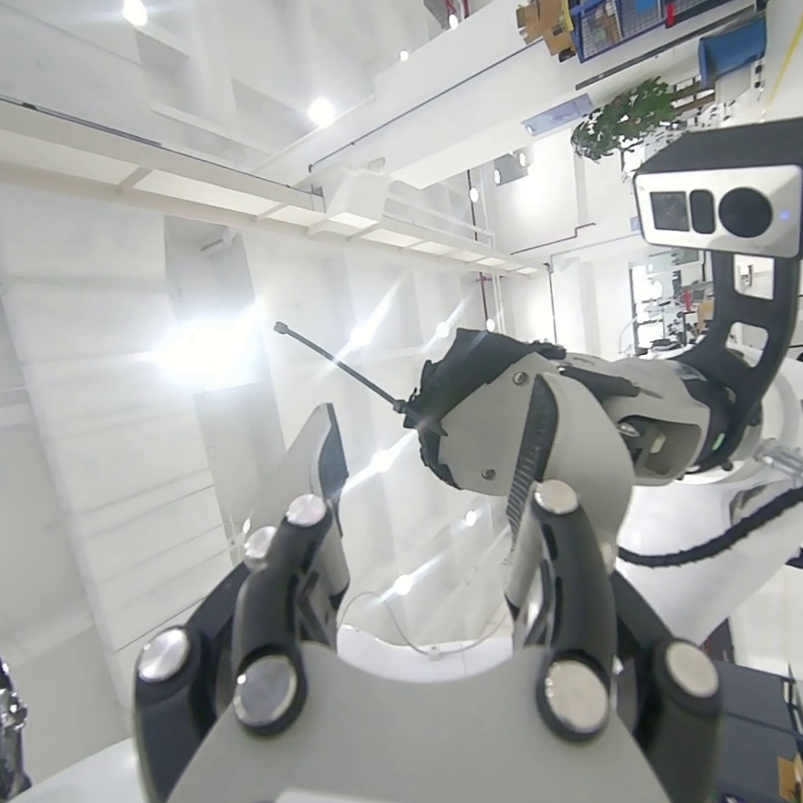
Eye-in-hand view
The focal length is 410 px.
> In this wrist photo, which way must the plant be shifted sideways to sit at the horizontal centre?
Left.
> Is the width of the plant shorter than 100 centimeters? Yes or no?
Yes.
